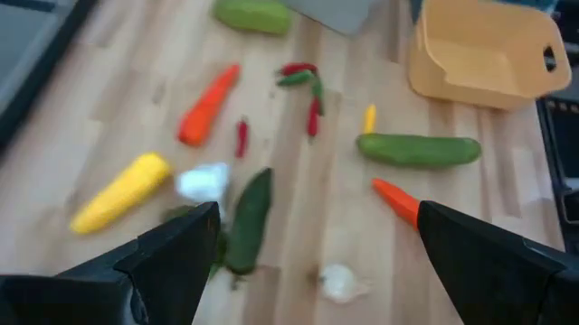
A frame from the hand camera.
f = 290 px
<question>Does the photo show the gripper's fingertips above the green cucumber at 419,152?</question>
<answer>no</answer>
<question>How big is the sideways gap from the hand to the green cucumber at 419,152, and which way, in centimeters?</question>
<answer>15.2 centimeters to the right</answer>
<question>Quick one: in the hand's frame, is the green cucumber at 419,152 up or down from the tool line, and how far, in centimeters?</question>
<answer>5.6 centimeters down</answer>
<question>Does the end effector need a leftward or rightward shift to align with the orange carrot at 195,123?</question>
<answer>left</answer>
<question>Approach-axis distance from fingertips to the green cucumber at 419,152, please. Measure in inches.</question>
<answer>around 10.4 inches</answer>
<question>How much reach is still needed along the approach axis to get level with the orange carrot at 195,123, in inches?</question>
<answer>around 10.2 inches</answer>
